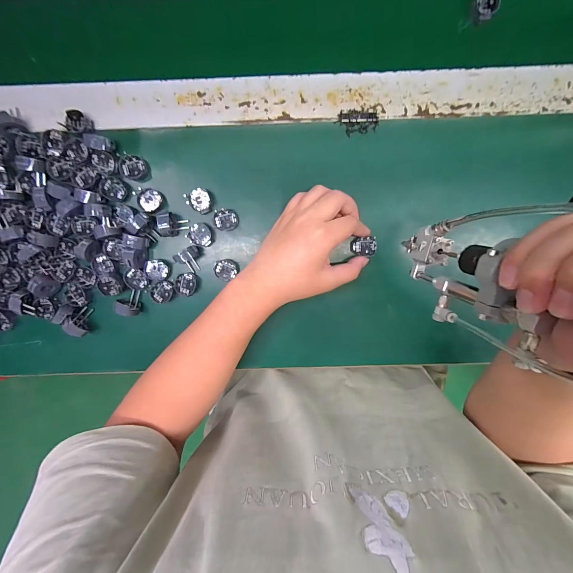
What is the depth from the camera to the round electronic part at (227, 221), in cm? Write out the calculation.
Edge pixels: (212, 220), (239, 220)
True size parallel to the image plane: about 3.1 cm
Apparent size = 239 - 212 = 27 px
Focal length: about 290 px
Depth = focal length * true size / apparent size = 290 * 3.1 / 27 = 33.3 cm
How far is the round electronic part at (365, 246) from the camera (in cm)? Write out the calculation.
Edge pixels: (350, 246), (377, 246)
True size parallel to the image plane: about 3.3 cm
Apparent size = 377 - 350 = 27 px
Depth = focal length * true size / apparent size = 290 * 3.3 / 27 = 35.4 cm
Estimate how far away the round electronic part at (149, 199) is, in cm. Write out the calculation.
Edge pixels: (137, 200), (164, 200)
True size parallel to the image plane: about 3.2 cm
Apparent size = 164 - 137 = 27 px
Depth = focal length * true size / apparent size = 290 * 3.2 / 27 = 34.4 cm
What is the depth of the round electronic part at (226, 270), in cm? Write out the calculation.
Edge pixels: (213, 270), (239, 270)
True size parallel to the image plane: about 3.2 cm
Apparent size = 239 - 213 = 26 px
Depth = focal length * true size / apparent size = 290 * 3.2 / 26 = 35.7 cm
